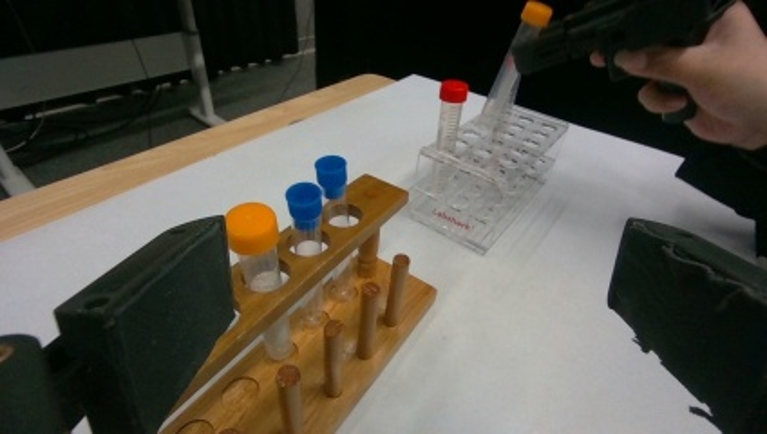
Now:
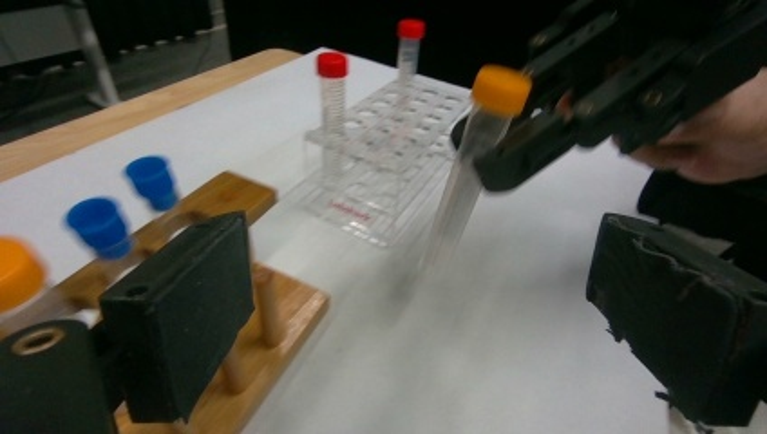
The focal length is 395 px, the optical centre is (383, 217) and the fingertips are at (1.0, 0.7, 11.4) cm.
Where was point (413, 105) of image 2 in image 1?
[511, 130]
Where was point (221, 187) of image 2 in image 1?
[364, 186]
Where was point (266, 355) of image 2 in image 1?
[387, 331]
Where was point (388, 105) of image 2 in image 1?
[489, 129]
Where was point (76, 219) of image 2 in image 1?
[294, 195]
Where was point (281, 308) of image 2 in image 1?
[404, 292]
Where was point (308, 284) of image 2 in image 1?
[417, 278]
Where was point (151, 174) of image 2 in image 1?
[333, 169]
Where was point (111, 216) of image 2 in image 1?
[317, 196]
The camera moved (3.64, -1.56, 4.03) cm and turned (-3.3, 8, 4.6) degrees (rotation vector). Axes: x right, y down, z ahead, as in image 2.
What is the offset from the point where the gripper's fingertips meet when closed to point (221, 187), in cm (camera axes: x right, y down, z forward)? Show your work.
Same point in image 1: (364, 186)
Lens distortion: small
Corrected for the turn = (364, 186) rotated by (3.3, -8, -4.6) degrees = (304, 166)
Disparity in x = 304 − 221 = 83 px
Pixels from centre = 304 − 383 = -79 px
Depth = (focal length × move right − pixels from centre × move ahead) ÷ disparity = (395 × 3.64 − (-79) × 4.03) ÷ 83 = (1437.8 − (-318.37)) ÷ 83 = 1756.17 ÷ 83 = 21.2 cm
Right of the camera = (x − centre x) × depth ÷ focal length = (221 − 383) × 21.2 ÷ 395 = -8.7 cm
Down from the camera = (y − centre y) × depth ÷ focal length = (187 − 217) × 21.2 ÷ 395 = -1.6 cm
From the fingertips = (right, down, depth) − fingertips = (-8.7, -1.6, 21.2) − (1.0, 0.7, 11.4) = (-9.7, -2.3, 9.8) cm
Would closing now pinch that exact spot? no
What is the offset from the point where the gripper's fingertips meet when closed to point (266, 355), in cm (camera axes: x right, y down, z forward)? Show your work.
Same point in image 1: (387, 331)
Lens distortion: small
Corrected for the turn = (387, 331) rotated by (3.3, -8, -4.6) degrees = (340, 309)
Disparity in x = 340 − 266 = 74 px
Pixels from centre = 340 − 383 = -43 px
Depth = (focal length × move right − pixels from centre × move ahead) ÷ disparity = (395 × 3.64 − (-43) × 4.03) ÷ 74 = (1437.8 − (-173.29)) ÷ 74 = 1611.09 ÷ 74 = 21.8 cm
Right of the camera = (x − centre x) × depth ÷ focal length = (266 − 383) × 21.8 ÷ 395 = -6.5 cm
Down from the camera = (y − centre y) × depth ÷ focal length = (355 − 217) × 21.8 ÷ 395 = 7.6 cm
From the fingertips = (right, down, depth) − fingertips = (-6.5, 7.6, 21.8) − (1.0, 0.7, 11.4) = (-7.5, 6.9, 10.4) cm
Would closing now pinch that exact spot? no
